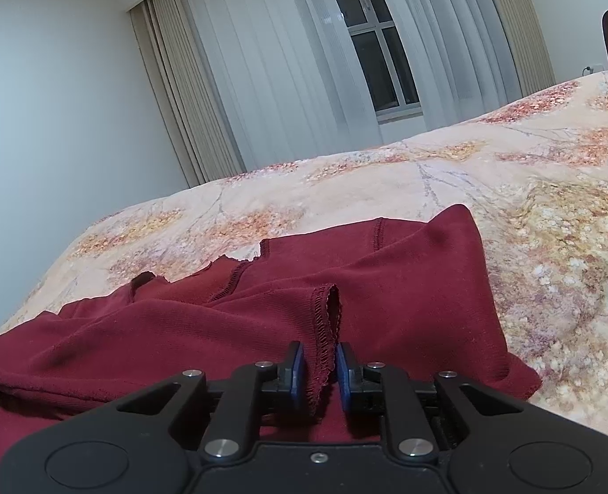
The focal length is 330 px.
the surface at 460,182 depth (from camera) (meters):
0.30
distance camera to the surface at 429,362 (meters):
0.11
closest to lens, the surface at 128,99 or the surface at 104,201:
surface at 104,201
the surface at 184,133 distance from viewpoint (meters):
2.61
